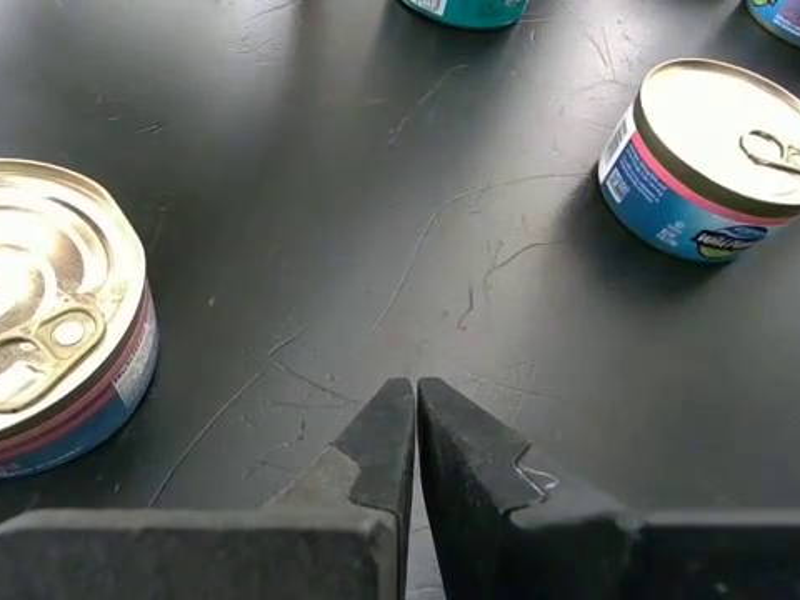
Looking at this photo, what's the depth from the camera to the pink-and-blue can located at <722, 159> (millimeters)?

206

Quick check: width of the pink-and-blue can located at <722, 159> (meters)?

0.075

